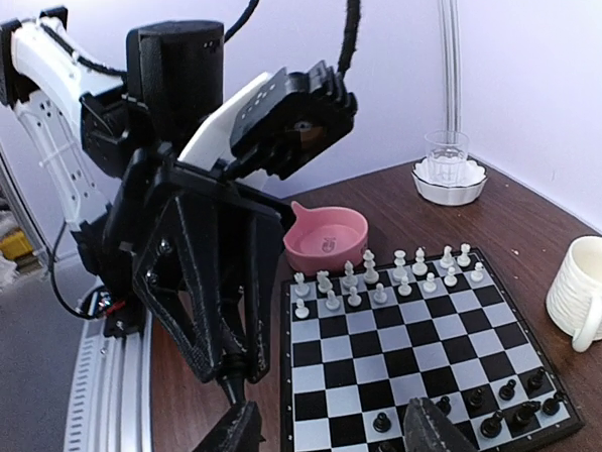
- Give the lateral move that would center the gripper on the ribbed cream mug located at (592, 287).
a: right 27.1 centimetres
b: left 27.1 centimetres
- a
- How far must the end effector move forward until its tips are level with the board located at (355, 363)?
a: 18.9 centimetres
b: 37.3 centimetres
- a
- How far apart are the fingertips and the pink bowl located at (328, 236)?
a: 44.4 centimetres
b: 25.8 centimetres
- a
- How far must the jaws travel forward to reach the level of the ribbed cream mug located at (592, 287)?
a: 161.5 centimetres
b: 76.4 centimetres
c: 36.1 centimetres
d: 17.1 centimetres
- d
